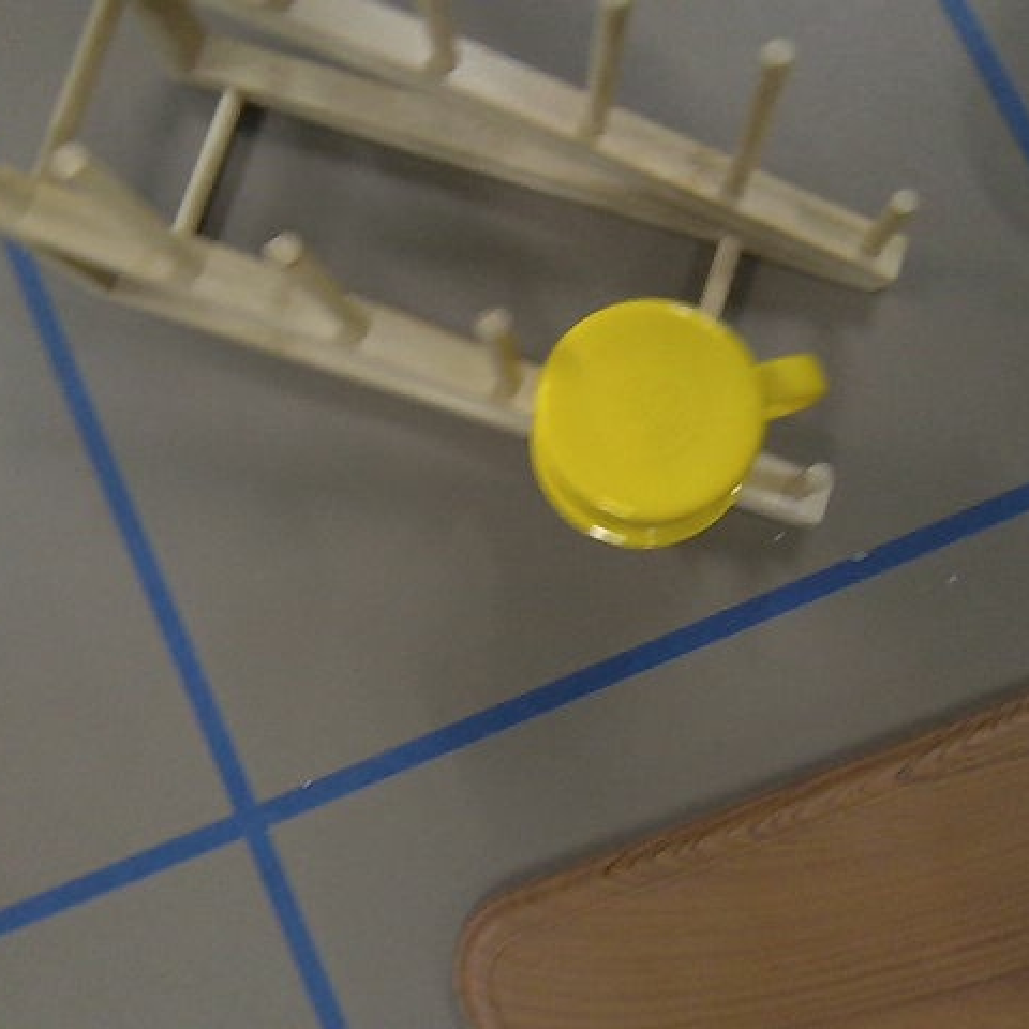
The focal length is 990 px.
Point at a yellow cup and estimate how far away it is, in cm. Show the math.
Location: (654, 401)
Opposite edges: (566, 519), (725, 326)
Size in the image = sqrt((725 - 566)**2 + (519 - 326)**2) = 250 px
Physical size ~ 7.7 cm
Distance from the camera = focal length * physical size / size in the image = 990 * 7.7 / 250 = 30.5 cm
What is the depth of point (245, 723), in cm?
39.9
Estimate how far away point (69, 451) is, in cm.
41.4
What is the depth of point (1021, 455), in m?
0.385
